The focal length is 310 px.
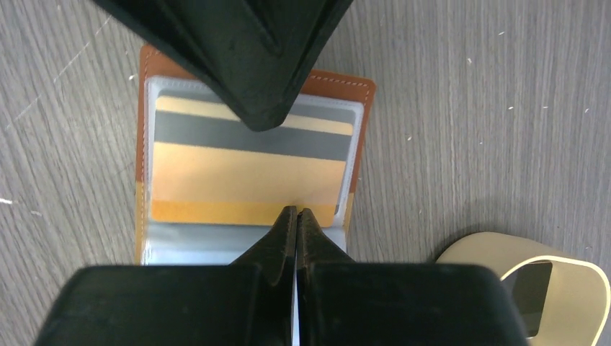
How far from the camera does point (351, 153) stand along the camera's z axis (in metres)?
0.150

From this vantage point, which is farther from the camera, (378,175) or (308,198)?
(378,175)

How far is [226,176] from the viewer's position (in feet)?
0.448

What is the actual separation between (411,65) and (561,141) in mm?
125

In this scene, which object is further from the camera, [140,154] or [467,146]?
[467,146]

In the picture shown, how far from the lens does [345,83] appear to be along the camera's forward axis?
0.477 ft

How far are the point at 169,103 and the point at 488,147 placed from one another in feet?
0.579

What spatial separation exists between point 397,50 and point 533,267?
161 mm

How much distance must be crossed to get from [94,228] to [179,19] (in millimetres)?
105

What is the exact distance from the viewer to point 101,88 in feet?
0.411

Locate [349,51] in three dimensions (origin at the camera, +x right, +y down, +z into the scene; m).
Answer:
(0.023, -0.060, 0.150)

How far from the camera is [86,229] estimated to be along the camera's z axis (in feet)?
0.444

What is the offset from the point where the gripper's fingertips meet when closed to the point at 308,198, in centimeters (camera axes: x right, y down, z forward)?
(0.6, -0.8, -0.1)

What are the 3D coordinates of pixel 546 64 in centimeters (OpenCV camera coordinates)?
(14.6, -6.7, 18.4)

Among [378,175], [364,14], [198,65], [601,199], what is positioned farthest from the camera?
[601,199]

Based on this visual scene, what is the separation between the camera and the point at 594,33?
0.189 metres

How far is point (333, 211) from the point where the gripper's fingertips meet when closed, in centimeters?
1.9

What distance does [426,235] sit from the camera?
18.7 cm

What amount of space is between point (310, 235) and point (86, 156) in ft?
0.329

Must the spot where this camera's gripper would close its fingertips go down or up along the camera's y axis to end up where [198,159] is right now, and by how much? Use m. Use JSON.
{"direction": "up", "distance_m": 0.025}

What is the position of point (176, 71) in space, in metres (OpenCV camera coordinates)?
(-0.050, -0.042, 0.124)

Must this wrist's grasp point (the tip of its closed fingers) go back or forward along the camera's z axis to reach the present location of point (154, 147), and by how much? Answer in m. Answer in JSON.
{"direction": "back", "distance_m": 0.023}

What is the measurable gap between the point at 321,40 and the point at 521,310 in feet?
0.715

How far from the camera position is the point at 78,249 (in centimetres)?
13.6

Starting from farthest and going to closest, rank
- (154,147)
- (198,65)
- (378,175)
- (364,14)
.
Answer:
(378,175) → (364,14) → (154,147) → (198,65)

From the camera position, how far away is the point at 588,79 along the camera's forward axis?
19.5 cm
